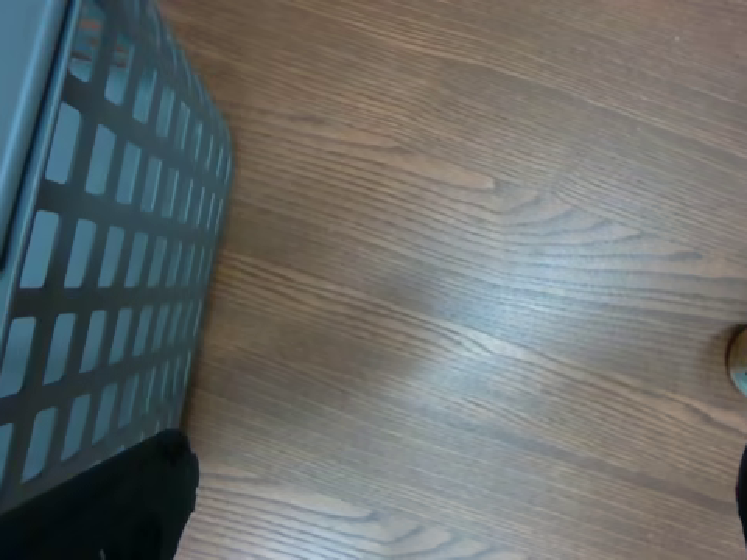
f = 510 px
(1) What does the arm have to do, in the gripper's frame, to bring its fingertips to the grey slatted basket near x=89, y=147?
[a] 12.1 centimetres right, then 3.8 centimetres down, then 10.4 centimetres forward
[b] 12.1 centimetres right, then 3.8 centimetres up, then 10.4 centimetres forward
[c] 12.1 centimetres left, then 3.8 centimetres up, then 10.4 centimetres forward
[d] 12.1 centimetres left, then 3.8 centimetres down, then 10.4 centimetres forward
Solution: c
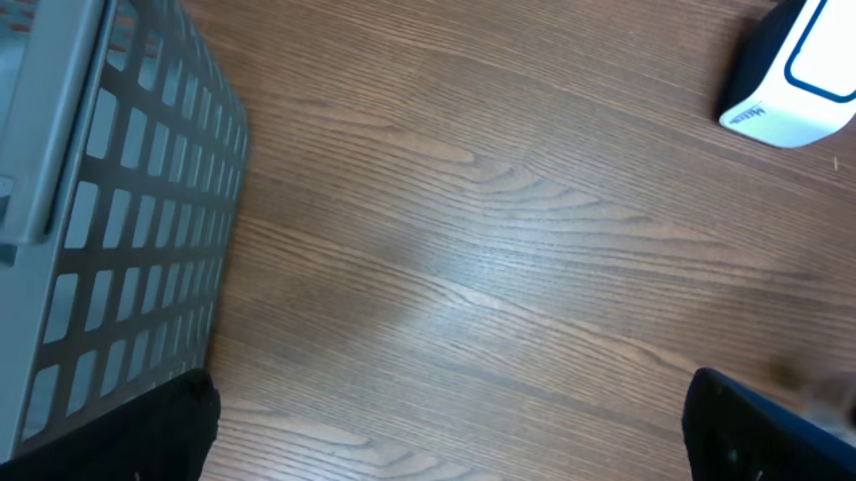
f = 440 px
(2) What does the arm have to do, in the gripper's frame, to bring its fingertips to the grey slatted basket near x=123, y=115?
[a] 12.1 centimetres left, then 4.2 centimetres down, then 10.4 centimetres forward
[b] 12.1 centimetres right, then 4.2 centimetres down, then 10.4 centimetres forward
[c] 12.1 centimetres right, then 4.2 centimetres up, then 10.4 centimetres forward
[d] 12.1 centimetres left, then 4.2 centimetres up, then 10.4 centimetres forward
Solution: d
